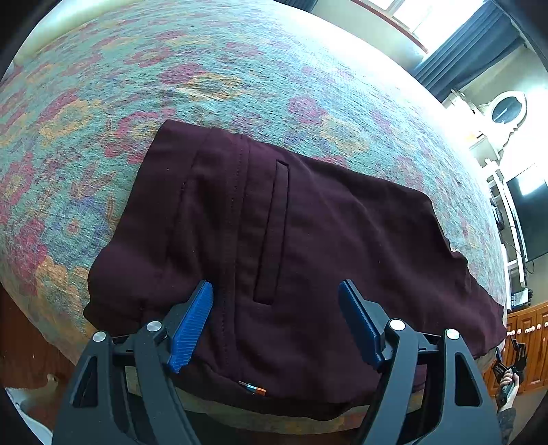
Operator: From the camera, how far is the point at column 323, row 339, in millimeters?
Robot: 115 millimeters.
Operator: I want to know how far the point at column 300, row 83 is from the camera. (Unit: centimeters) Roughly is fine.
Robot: It's about 24 centimeters away.
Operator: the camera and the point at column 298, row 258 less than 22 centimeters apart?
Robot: Yes
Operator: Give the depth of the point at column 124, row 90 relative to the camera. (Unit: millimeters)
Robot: 142 millimeters from the camera.
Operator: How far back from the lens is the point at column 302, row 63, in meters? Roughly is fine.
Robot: Depth: 0.28 meters.
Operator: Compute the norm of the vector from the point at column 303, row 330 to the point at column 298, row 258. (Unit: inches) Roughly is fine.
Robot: Straight line: 2 inches.
